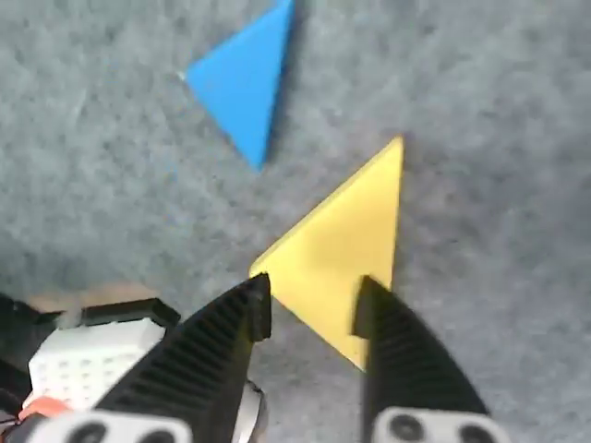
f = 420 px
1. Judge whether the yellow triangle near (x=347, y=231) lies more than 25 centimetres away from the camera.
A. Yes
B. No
B
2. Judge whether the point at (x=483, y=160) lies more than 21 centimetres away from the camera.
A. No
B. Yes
A
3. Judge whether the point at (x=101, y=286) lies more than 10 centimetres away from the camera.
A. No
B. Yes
B
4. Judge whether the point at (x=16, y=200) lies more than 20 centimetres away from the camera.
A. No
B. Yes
A
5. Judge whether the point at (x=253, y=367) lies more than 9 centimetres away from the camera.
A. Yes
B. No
A
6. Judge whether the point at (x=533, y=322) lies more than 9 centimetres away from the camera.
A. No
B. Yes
B
